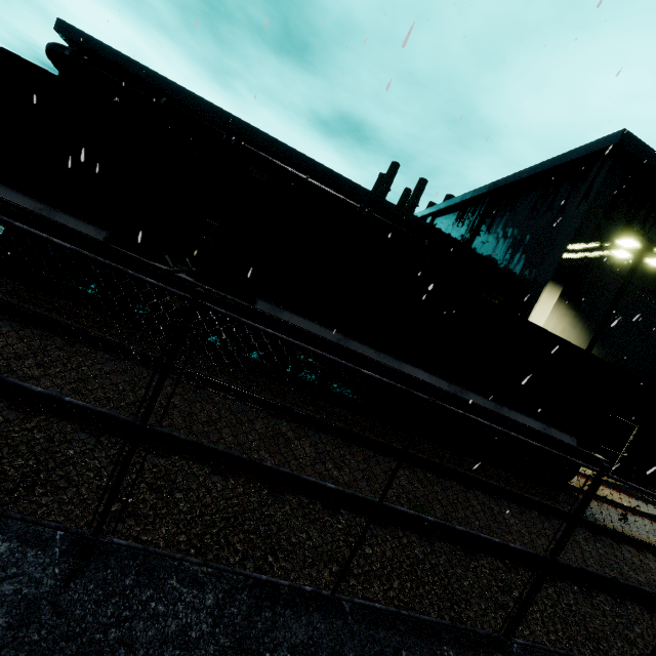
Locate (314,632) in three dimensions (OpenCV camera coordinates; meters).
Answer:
(-0.12, 2.62, 2.81)

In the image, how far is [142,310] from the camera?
8.72 meters

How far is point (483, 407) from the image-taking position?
8.88m

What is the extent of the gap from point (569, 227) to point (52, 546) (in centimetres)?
2208

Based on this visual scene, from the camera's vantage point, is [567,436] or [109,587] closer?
[109,587]

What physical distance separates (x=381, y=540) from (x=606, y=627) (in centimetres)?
346

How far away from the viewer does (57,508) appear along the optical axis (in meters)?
2.72

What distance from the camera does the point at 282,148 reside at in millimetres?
22781

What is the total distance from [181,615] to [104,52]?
29.2 meters

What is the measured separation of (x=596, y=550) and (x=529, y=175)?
2194cm

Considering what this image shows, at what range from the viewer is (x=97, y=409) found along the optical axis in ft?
7.88

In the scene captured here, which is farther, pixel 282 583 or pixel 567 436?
pixel 567 436

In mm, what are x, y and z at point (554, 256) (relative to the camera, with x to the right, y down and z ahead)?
(12026, -3791, 17453)

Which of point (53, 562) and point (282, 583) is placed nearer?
point (53, 562)

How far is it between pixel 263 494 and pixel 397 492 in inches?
99.9

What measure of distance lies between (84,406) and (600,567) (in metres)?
8.68

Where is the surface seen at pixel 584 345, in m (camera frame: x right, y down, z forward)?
(14.64, 1.02, 18.70)

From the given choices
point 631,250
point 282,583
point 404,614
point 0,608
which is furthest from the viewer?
point 631,250

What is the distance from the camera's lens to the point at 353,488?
489cm

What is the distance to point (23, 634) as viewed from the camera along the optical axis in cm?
202

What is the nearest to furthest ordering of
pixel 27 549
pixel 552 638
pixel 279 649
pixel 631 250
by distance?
pixel 27 549
pixel 279 649
pixel 552 638
pixel 631 250

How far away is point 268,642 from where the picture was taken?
262 centimetres

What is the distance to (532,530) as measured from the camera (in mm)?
6328
